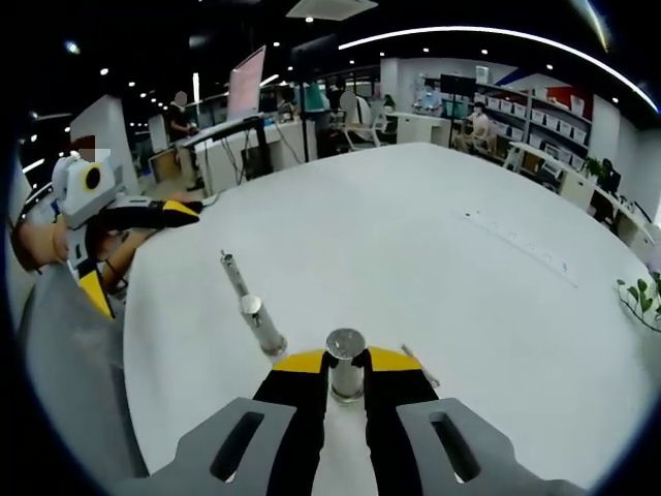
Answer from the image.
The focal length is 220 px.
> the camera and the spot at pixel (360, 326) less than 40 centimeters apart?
yes
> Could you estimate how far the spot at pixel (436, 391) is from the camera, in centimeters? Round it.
14
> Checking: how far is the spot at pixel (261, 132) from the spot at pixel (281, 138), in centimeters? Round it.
124
